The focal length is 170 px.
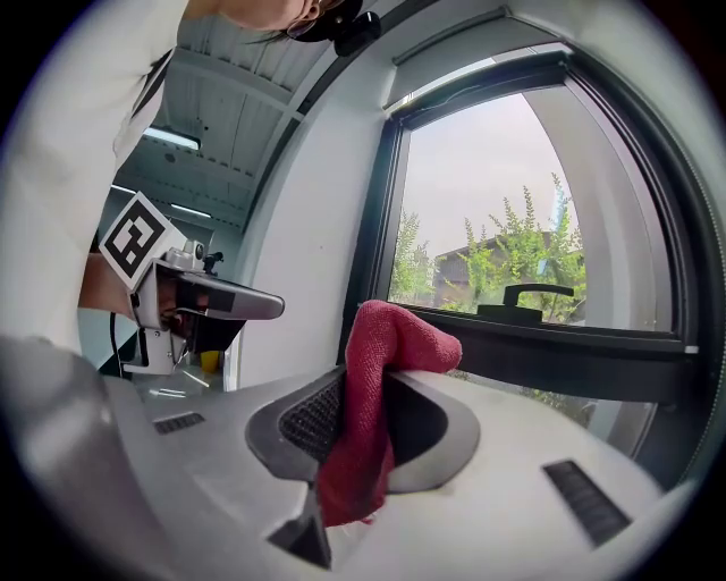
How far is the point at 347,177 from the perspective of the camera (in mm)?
458

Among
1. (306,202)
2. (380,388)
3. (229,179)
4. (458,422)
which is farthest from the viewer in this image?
(229,179)

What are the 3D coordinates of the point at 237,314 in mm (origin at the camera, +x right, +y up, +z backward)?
(-98, -22, -113)

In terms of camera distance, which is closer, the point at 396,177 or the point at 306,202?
the point at 306,202

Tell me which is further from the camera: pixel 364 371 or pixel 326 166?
pixel 326 166

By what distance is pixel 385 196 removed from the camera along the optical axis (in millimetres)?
514

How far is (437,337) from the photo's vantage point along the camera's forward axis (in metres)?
0.10

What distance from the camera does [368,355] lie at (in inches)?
3.72

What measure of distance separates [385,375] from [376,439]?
3.9cm

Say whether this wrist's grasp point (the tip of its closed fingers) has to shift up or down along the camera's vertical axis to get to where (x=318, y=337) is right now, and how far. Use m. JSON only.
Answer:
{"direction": "down", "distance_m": 0.073}

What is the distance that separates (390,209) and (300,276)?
1.158ft

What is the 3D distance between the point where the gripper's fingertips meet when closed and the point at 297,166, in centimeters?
44.7

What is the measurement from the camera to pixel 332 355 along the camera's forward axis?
1.395ft

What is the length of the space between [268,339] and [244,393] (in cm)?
31.3

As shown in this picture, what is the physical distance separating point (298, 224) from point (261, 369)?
326mm

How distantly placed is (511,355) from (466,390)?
248mm

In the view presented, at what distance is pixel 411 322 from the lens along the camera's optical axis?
10.1 cm

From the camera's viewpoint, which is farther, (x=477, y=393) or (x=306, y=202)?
(x=306, y=202)

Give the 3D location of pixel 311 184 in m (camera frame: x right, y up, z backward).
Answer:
(-0.135, 0.252, -0.379)

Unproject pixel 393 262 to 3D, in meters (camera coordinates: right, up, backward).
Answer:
(0.085, 0.072, -0.526)

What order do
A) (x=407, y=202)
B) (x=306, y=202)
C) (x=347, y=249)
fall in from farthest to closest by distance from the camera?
1. (x=407, y=202)
2. (x=347, y=249)
3. (x=306, y=202)

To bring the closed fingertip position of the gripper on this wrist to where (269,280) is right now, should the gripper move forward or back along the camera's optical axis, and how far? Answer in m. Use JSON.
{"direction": "forward", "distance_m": 0.215}

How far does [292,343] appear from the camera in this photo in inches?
13.93

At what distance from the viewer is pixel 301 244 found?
0.37 metres

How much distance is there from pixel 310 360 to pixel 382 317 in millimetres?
354

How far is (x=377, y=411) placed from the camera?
0.08 meters

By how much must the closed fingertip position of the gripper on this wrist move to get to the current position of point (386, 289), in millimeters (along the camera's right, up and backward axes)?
(67, 41, -393)
